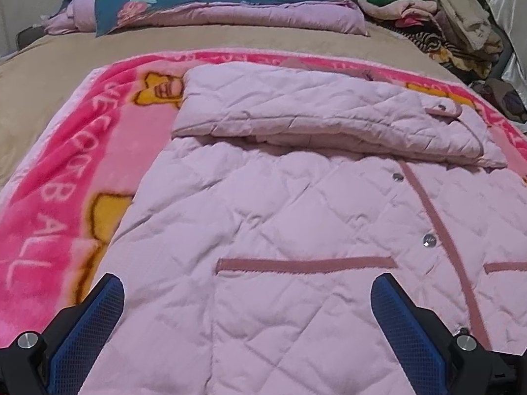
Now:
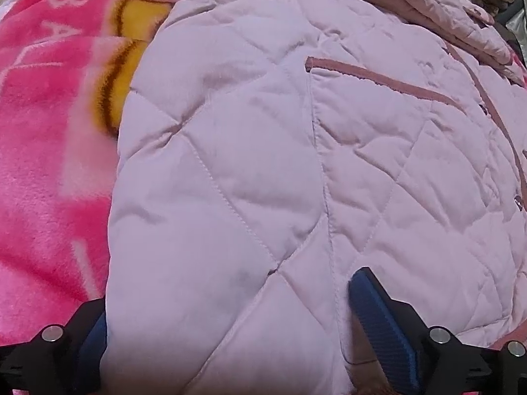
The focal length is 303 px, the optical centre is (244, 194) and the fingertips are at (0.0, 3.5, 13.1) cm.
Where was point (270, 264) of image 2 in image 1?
out of view
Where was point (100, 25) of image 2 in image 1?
[78, 223]
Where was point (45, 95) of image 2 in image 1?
[40, 291]
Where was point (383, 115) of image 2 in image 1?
[272, 310]
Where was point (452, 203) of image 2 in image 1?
[334, 377]
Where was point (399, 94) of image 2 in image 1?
[303, 276]
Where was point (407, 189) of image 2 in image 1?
[286, 372]
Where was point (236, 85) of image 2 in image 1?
[149, 303]
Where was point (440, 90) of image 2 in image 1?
[364, 248]
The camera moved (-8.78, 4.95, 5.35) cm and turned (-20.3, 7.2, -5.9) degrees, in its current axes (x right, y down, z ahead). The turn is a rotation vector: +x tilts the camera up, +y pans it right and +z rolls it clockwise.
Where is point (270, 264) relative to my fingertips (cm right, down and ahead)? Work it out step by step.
Same point in image 1: out of view, so can't triangulate
Depth ≈ 10.6 cm
Right of the camera = (x − centre x) × depth / focal length = (270 − 244) × 10.6 / 303 = 0.9 cm
Down from the camera = (y − centre y) × depth / focal length = (264 − 194) × 10.6 / 303 = 2.4 cm
From the fingertips = (right, down, depth) − fingertips = (0.9, 2.4, 10.6) − (0.0, 3.5, 13.1) = (0.9, -1.1, -2.5) cm
If I closed now, would that point be between the fingertips? maybe
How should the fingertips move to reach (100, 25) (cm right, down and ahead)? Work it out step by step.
Same point in image 1: (78, 223)
Lens distortion: noticeable, but triangulation still works here
With the camera's turn undone = (78, 223) rotated by (20.3, -7.2, 5.9) degrees = (19, 89)
Parallax in x = 19 − 100 = -81 px
Pixels from centre = 19 − 244 = -225 px
Depth = (focal length × move right − pixels from centre × move ahead) / parallax = (303 × (-8.78) − (-225) × 5.35) / (-81) = (-2660.34 − (-1203.75)) / (-81) = -1456.59 / (-81) = 18.0 cm
Right of the camera ≈ -10.7 cm
Down from the camera ≈ -12.5 cm
From the fingertips = (right, down, depth) − fingertips = (-10.7, -12.5, 18.0) − (0.0, 3.5, 13.1) = (-10.7, -16.0, 4.9) cm
If I closed now, would that point be between the fingertips? no
